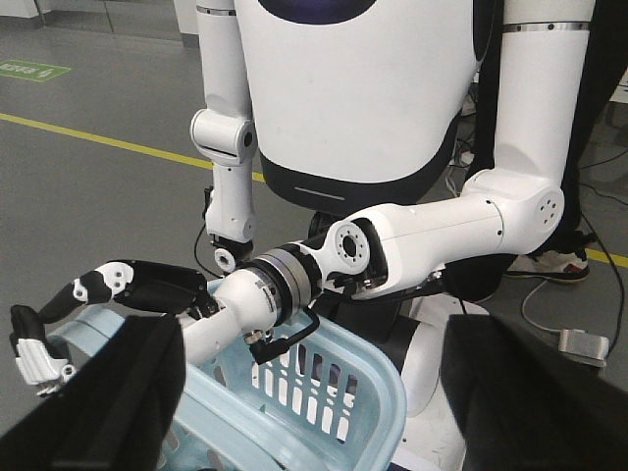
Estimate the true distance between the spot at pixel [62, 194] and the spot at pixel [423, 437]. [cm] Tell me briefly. My estimate is 215.7 centimeters.
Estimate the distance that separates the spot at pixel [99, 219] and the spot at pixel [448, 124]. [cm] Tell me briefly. Roughly 195.8 centimeters.
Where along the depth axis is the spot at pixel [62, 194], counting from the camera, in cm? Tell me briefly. The depth is 242.1 centimeters.
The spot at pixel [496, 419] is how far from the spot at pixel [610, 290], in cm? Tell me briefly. The distance is about 179.8 centimeters.
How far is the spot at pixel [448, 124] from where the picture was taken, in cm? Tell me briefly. Approximately 61.1 centimeters.
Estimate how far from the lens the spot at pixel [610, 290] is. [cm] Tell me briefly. Maybe 160.0 centimeters.
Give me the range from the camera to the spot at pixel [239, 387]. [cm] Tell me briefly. Looks like 59.9 centimeters.
